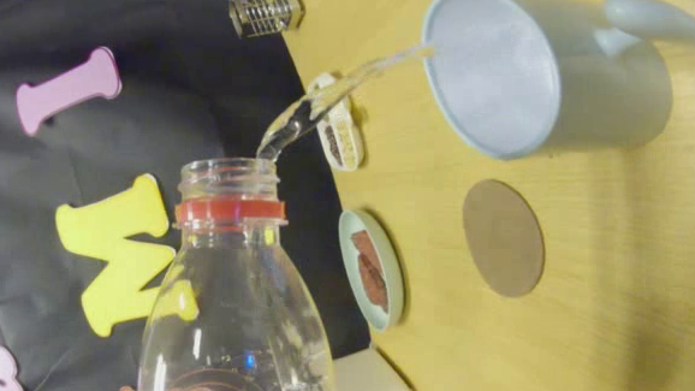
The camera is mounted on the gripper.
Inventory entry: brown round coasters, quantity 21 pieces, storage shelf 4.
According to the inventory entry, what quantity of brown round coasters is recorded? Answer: The recorded quantity is 21 pieces.
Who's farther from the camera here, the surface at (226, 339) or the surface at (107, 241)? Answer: Farther: the surface at (107, 241)
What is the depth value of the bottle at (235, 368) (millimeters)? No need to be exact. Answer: Around 84 millimeters.
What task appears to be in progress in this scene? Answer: Water is being poured from a light blue cup into a clear bottle.
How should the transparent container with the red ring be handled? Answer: Hold it gently and keep it upright.
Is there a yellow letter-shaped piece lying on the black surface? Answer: Yes, there is.
